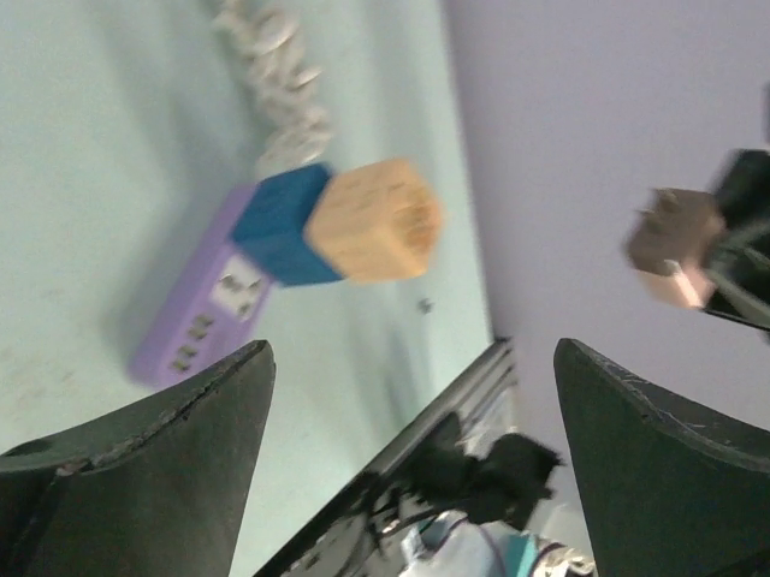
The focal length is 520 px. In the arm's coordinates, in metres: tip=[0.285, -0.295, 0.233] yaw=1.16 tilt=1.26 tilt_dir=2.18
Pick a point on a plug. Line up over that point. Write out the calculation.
Plug: at (674, 247)
Where the gripper would land: (37, 339)
Error right in the image ~ 0.127 m
Error up in the image ~ 0.042 m
Image right, in the arm's axes = (cos(yaw), sin(yaw)) = (cos(1.16), sin(1.16)) = (0.399, 0.917)
Image up, in the arm's axes = (-sin(yaw), cos(yaw)) = (-0.917, 0.399)
Move = error right * image right + error up * image up = 0.127 * (0.399, 0.917) + 0.042 * (-0.917, 0.399) = (0.012, 0.133) m
Goal = tip + move = (0.285, -0.295) + (0.012, 0.133) = (0.297, -0.162) m
Distance to move = sqrt(0.012**2 + 0.133**2) = 0.134 m
Lined up to begin with (within 0.02 m)? 0.134 >= 0.02, so no
